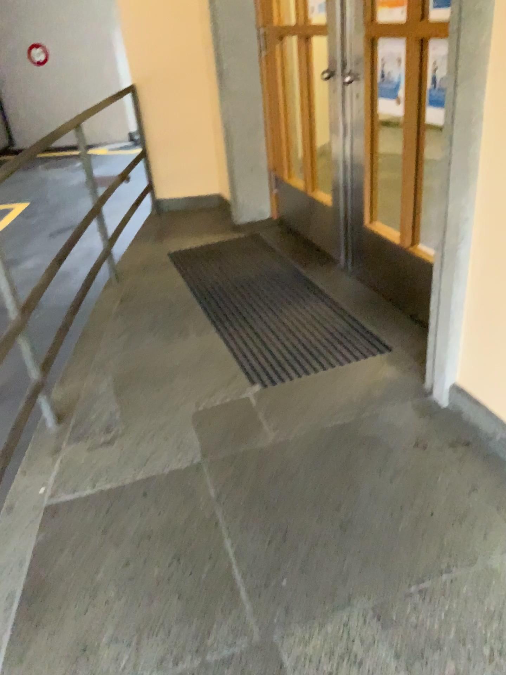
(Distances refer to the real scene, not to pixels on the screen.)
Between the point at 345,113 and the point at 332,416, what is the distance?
4.98 ft

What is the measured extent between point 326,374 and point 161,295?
4.02 feet

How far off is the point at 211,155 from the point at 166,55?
76cm

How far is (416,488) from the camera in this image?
5.71 ft

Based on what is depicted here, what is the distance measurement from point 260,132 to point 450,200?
2316 millimetres

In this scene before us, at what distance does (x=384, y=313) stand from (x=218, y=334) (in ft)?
2.64

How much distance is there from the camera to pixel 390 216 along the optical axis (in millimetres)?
3854

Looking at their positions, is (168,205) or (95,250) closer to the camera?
(95,250)

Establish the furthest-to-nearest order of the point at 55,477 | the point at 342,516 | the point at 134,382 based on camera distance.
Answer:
the point at 134,382 > the point at 55,477 > the point at 342,516

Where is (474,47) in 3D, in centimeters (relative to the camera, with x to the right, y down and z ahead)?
(60, -76, 152)

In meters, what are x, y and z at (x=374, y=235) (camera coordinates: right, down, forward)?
(0.62, -0.48, 2.83)

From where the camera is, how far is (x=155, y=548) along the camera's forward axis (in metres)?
1.64

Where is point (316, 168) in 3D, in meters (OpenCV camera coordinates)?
(0.37, -0.93, 3.23)

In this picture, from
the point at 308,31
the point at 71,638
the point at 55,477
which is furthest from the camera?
the point at 308,31

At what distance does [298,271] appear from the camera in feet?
10.7

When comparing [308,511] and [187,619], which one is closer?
[187,619]

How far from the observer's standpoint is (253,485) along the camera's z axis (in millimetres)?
1819

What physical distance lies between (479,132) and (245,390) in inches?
49.3

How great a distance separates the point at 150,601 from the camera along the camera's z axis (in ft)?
4.88

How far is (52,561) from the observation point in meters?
1.63

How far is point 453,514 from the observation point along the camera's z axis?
1633 millimetres

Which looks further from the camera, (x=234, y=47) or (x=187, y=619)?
(x=234, y=47)

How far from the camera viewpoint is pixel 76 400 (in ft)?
7.59
